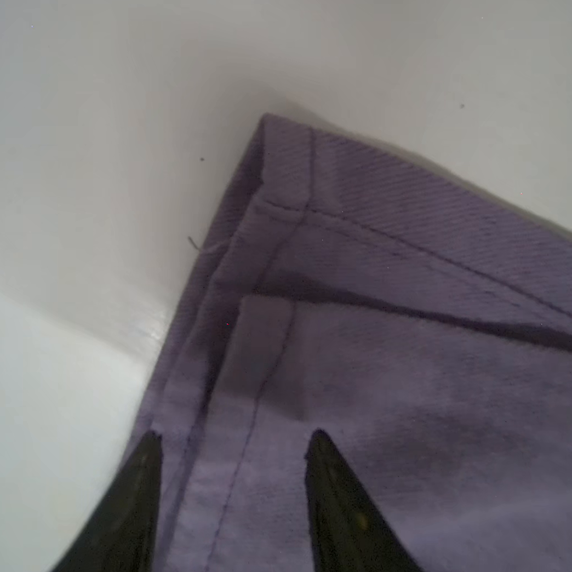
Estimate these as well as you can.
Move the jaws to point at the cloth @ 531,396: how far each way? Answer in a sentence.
Centering the claw on the cloth @ 531,396 means moving it 8.1 cm right and 0.8 cm up.
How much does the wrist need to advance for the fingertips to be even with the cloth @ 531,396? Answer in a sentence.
The gripper's remaining advance to be level with the cloth @ 531,396 is 0.8 cm.
